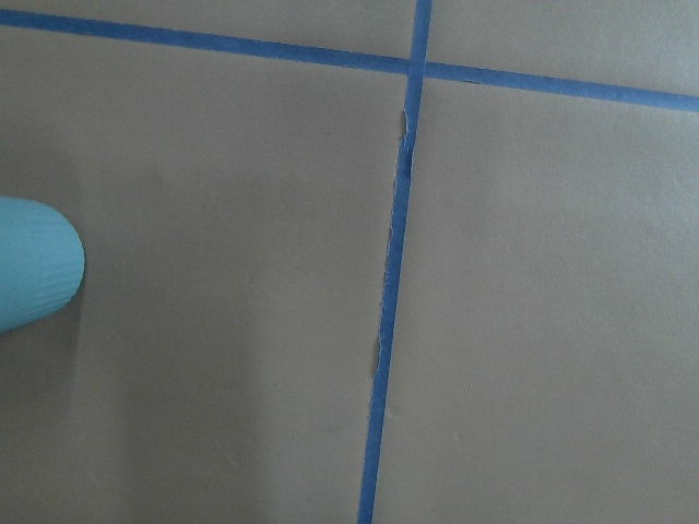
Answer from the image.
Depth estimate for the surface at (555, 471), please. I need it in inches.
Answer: Maybe 13.9 in.
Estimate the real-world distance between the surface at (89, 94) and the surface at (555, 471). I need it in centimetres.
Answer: 40.0 cm
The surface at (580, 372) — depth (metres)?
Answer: Looks like 0.349 m.
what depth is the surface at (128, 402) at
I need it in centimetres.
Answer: Approximately 33.2 cm.
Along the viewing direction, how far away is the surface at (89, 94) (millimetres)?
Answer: Maybe 318 mm.
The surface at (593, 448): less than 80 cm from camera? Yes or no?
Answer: yes
